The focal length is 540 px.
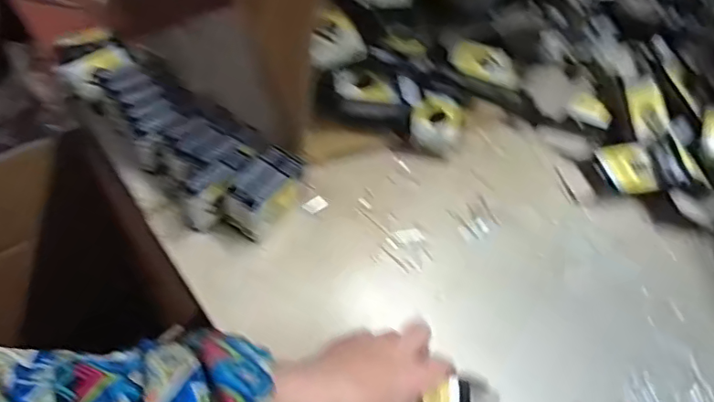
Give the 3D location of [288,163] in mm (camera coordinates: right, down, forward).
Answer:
(-67, -37, 509)

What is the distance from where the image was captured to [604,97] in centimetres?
62.8

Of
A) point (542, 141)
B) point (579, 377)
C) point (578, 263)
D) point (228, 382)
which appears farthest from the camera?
point (542, 141)

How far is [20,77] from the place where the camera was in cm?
86.8

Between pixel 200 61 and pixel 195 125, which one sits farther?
pixel 200 61

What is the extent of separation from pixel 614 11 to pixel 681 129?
0.153 m

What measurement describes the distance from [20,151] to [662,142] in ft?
2.459

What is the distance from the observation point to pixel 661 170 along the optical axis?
600mm

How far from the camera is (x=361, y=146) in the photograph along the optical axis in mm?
592

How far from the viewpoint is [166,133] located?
0.523 meters

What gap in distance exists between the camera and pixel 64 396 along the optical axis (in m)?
0.300

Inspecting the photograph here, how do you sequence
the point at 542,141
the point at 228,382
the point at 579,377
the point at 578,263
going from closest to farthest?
the point at 228,382
the point at 579,377
the point at 578,263
the point at 542,141

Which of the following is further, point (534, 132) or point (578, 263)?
point (534, 132)

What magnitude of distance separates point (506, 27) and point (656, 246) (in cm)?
26.8

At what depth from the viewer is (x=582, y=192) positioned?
0.601 meters

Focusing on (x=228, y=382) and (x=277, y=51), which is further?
(x=277, y=51)

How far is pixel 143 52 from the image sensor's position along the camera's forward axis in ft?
1.913

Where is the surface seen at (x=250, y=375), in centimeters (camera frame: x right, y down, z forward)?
(-6.6, 10.6, 32.1)

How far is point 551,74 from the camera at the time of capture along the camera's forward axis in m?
0.629

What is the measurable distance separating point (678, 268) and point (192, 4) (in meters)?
0.684

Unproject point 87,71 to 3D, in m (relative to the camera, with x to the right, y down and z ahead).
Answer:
(-0.304, -0.145, 0.569)

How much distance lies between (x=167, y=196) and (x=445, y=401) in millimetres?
328

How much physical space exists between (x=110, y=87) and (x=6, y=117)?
475 mm
